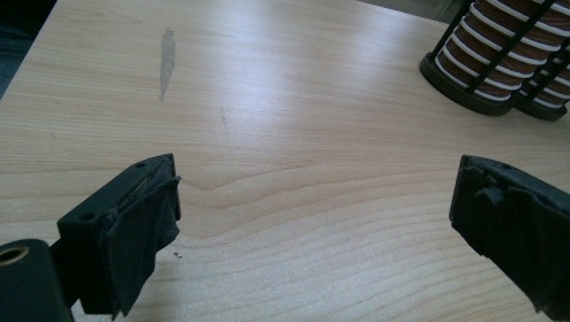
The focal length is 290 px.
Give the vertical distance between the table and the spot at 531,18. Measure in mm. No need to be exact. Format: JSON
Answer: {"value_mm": 87}
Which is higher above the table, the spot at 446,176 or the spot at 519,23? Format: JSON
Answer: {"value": "spot at 519,23"}
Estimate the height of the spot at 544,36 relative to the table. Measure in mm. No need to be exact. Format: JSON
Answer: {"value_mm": 79}
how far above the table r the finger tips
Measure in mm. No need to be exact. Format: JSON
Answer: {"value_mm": 37}
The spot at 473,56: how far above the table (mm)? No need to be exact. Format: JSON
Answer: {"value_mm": 42}
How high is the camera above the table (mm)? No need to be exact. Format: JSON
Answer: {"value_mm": 118}
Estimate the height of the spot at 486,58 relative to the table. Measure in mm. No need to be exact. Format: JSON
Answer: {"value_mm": 46}
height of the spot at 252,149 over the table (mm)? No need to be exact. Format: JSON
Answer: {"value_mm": 0}
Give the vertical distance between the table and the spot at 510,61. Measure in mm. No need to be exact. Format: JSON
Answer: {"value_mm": 53}
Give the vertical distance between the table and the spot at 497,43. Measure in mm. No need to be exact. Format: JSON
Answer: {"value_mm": 61}
